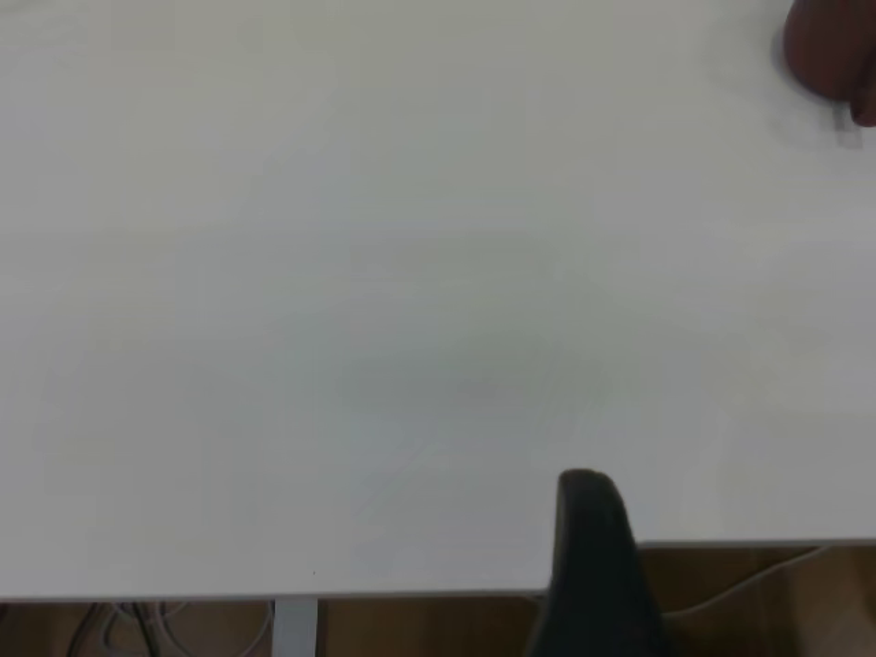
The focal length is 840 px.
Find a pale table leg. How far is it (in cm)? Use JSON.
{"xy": [294, 627], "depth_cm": 122.7}
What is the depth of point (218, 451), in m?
0.481
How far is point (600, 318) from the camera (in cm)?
51.0
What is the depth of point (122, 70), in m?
0.597
